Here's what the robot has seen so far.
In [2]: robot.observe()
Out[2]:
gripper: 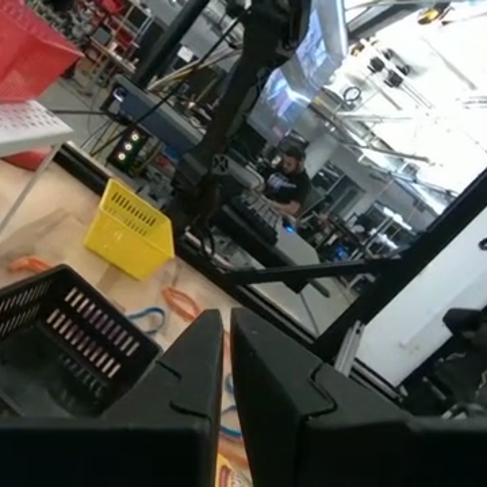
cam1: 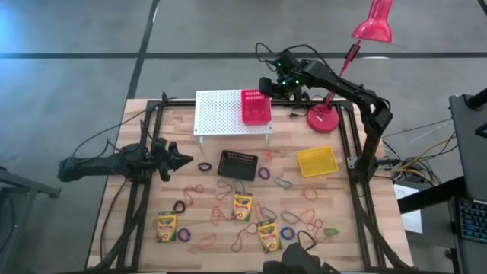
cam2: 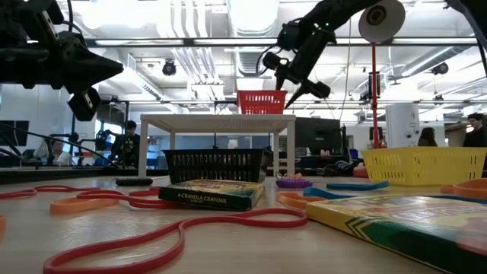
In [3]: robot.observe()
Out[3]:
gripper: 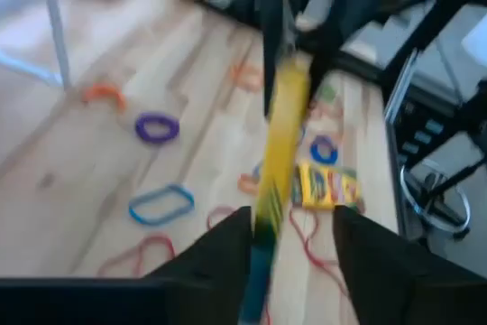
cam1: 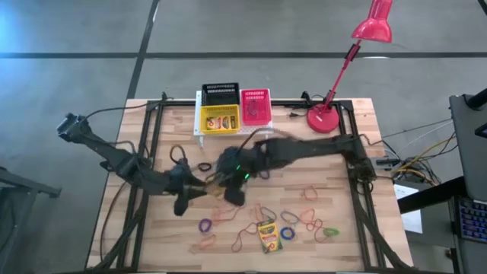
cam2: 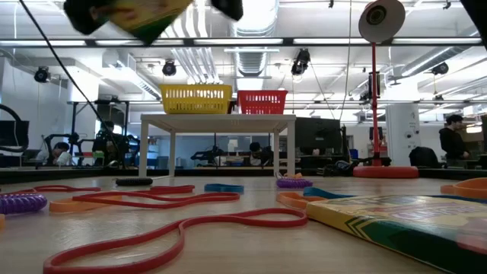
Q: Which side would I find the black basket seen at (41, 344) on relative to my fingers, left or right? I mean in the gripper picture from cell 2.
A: left
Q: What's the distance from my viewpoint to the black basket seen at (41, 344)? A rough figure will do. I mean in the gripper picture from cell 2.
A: 0.35 meters
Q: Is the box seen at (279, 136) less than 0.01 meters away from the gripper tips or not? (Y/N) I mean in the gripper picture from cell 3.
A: N
